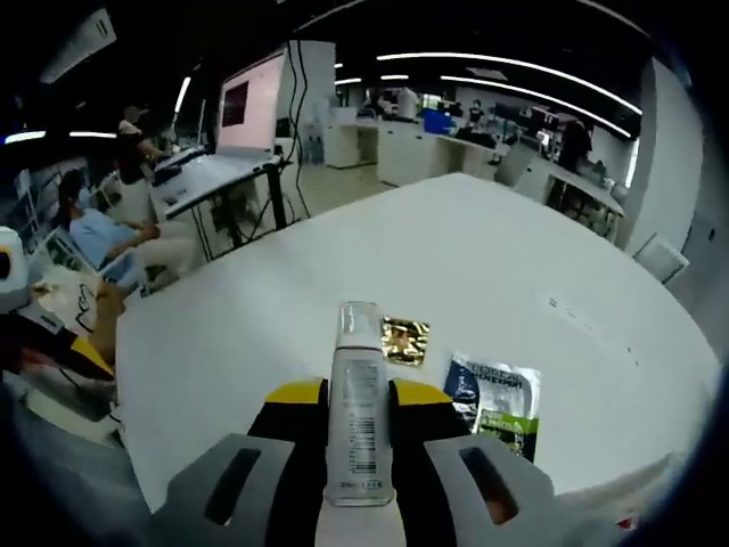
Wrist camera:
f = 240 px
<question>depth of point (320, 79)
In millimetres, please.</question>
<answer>around 3126 mm</answer>
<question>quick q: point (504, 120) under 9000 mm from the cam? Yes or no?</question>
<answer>yes</answer>
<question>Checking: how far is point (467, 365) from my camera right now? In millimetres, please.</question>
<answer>around 237 mm</answer>
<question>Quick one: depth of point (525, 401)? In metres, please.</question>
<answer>around 0.19 m</answer>
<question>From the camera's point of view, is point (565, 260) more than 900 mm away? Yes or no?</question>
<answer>no</answer>
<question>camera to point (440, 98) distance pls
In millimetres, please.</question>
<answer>around 4028 mm</answer>
